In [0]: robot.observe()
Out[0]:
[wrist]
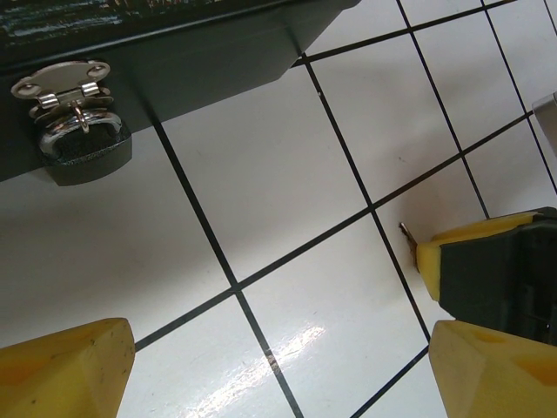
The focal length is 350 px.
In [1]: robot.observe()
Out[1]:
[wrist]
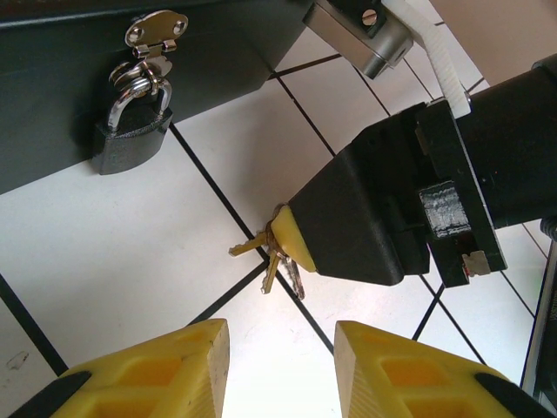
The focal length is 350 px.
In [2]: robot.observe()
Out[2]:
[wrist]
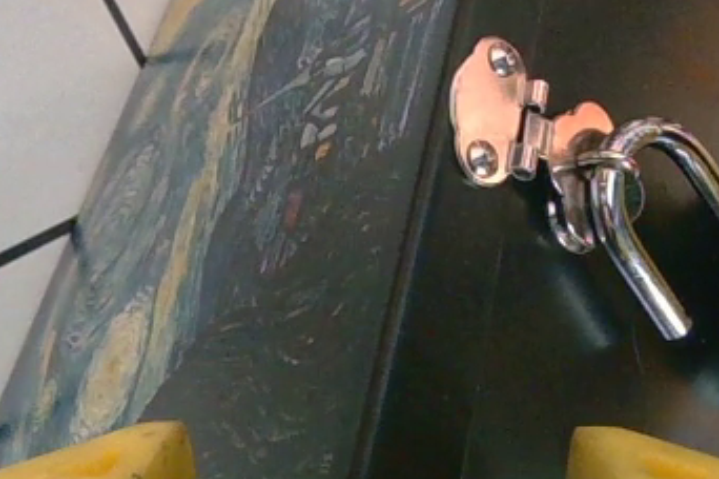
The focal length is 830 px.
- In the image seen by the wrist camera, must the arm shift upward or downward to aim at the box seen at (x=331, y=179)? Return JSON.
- {"result": "up"}
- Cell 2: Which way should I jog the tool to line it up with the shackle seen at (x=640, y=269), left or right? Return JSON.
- {"result": "right"}
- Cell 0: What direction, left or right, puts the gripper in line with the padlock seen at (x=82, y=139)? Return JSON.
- {"result": "left"}
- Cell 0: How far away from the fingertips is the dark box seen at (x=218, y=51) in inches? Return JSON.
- {"result_in": 3.8}
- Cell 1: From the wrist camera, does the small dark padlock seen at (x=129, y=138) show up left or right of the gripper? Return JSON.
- {"result": "left"}
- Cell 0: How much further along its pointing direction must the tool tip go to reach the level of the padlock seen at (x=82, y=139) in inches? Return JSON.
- {"result_in": 2.0}
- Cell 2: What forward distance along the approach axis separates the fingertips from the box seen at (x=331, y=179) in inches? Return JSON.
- {"result_in": 1.4}
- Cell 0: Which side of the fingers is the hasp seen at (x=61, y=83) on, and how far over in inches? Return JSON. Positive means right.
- {"right_in": -2.2}
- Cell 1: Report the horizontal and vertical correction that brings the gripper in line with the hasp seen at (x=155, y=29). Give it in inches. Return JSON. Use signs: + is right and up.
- {"right_in": -1.5, "up_in": 3.0}
